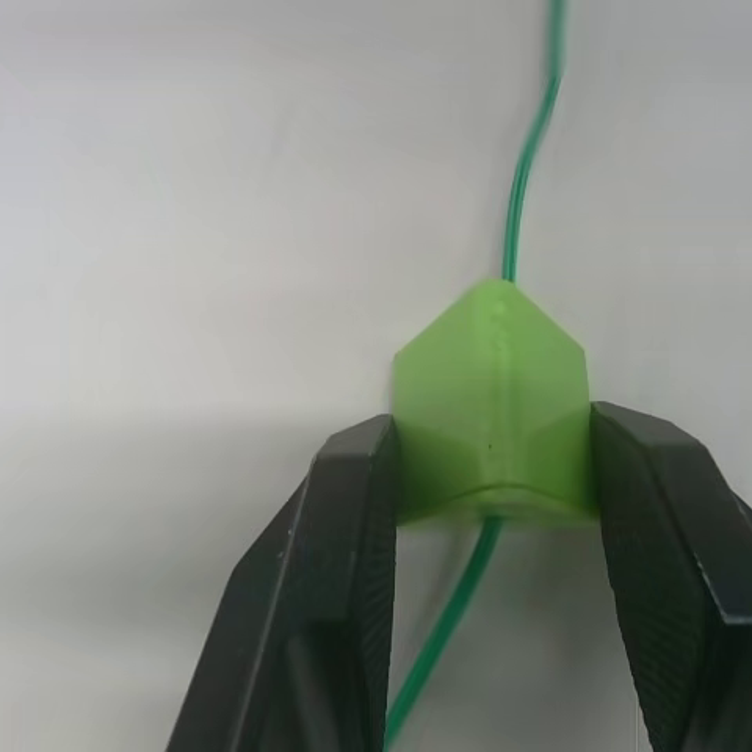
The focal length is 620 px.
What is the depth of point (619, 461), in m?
0.079
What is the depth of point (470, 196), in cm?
12.0
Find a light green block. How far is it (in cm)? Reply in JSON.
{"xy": [494, 409], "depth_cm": 8.5}
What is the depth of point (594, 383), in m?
0.109
